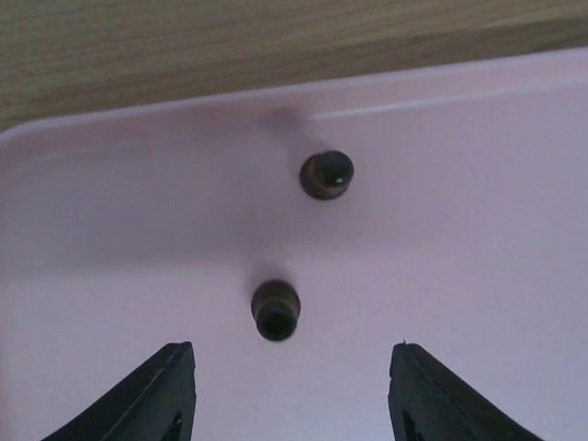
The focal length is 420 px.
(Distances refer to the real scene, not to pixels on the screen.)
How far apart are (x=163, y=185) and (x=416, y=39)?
98mm

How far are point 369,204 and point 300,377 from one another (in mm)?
60

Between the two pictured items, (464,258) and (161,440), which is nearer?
(161,440)

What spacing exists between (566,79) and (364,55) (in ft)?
0.22

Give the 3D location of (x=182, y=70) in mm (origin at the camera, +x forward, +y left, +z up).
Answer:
(137, 36, 49)

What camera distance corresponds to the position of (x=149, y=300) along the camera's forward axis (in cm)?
13.3

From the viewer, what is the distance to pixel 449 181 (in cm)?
13.9

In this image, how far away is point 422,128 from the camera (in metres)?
0.14

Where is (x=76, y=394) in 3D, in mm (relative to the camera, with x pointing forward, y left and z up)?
(132, 69, -55)

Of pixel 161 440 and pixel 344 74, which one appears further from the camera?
pixel 344 74

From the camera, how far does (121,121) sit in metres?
0.12

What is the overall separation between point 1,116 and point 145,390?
113 mm

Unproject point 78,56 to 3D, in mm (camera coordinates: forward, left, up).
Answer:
(135, 70, 54)

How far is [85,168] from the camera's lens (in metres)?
0.13

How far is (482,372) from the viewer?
0.458 feet

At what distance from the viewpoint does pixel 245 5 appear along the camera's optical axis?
0.14 meters

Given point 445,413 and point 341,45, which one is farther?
point 341,45

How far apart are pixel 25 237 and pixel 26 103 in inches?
1.71

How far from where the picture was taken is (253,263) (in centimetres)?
13.5

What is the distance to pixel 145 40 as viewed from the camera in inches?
5.37

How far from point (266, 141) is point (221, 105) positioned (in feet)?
0.06
